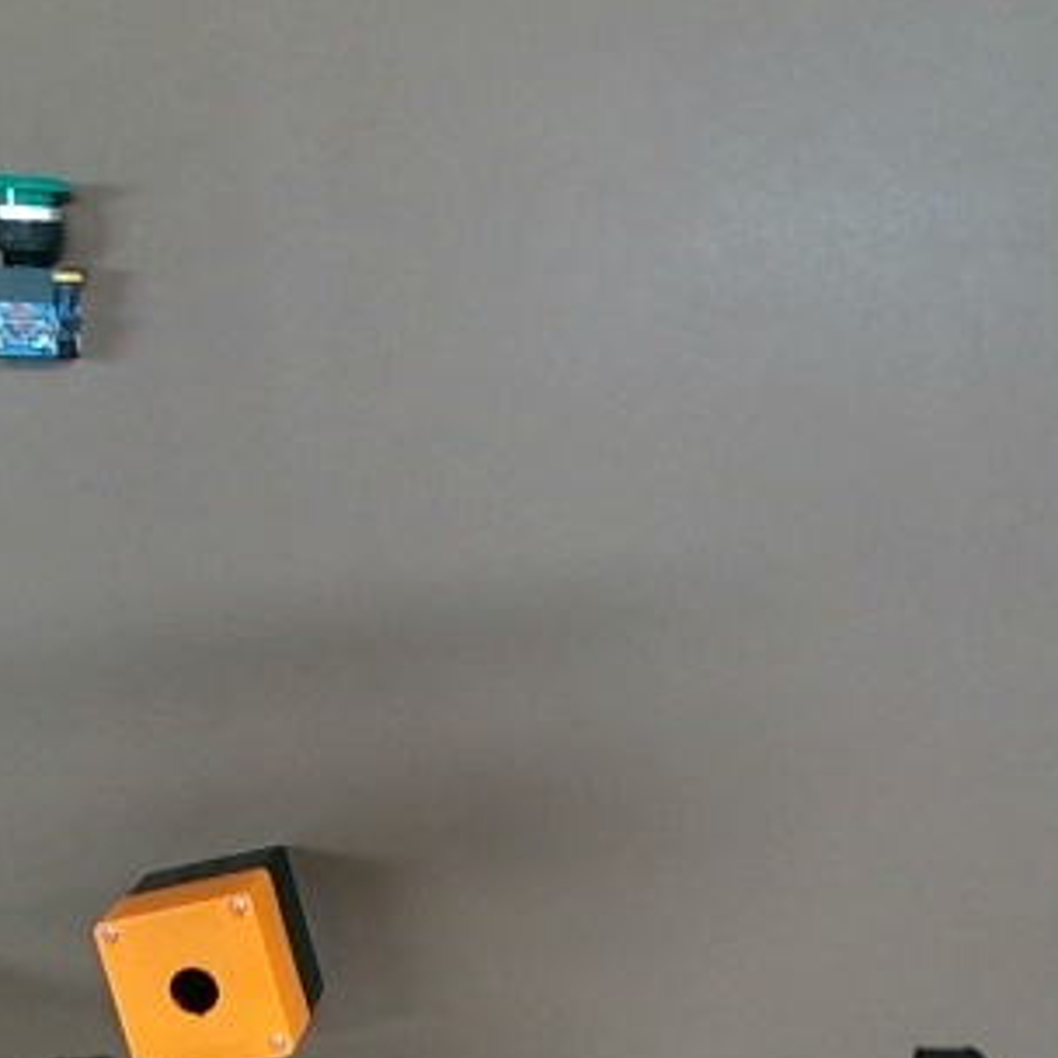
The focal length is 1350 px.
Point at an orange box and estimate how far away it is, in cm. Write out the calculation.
Position in the image: (207, 948)
Opposite edges: (113, 992), (312, 942)
Size in pixels = √((312 − 113)² + (992 − 942)²) = 205 px
Physical size ≈ 8.9 cm
Distance = focal length × physical size / size in pixels = 1350 × 8.9 / 205 = 58.6 cm
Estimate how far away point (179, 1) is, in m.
0.584
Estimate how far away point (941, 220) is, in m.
0.589
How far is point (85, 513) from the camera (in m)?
0.620
